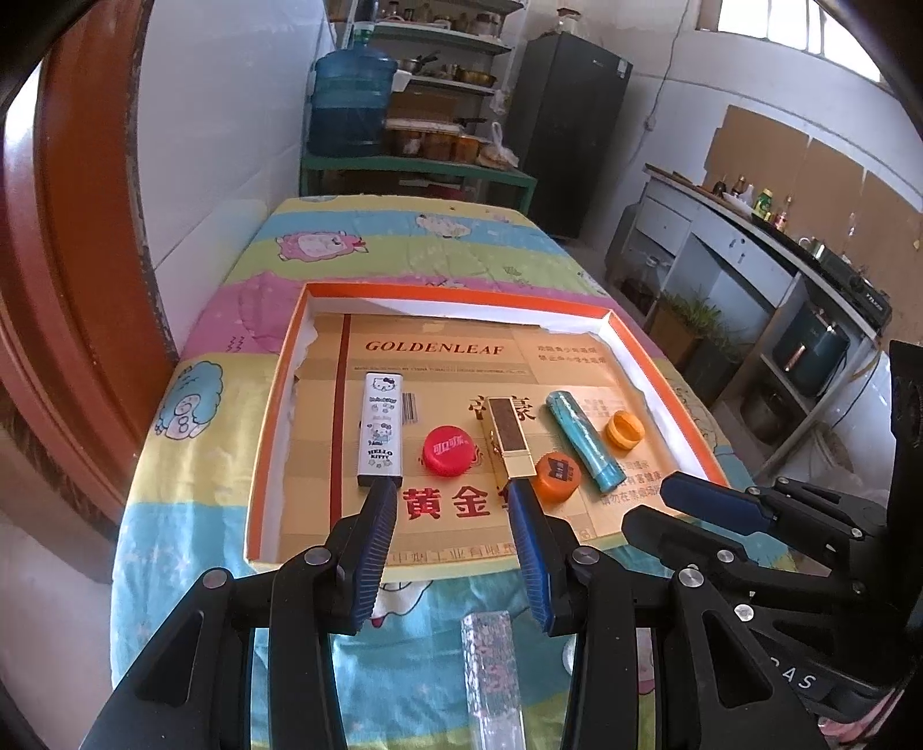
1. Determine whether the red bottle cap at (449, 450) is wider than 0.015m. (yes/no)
Yes.
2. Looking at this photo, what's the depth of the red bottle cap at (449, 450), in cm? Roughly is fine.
20cm.
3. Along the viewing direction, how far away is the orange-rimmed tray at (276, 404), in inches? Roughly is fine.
7in.
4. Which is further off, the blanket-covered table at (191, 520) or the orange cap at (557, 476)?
The orange cap.
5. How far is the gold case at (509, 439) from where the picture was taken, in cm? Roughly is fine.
21cm.
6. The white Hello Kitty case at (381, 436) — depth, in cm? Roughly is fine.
20cm.
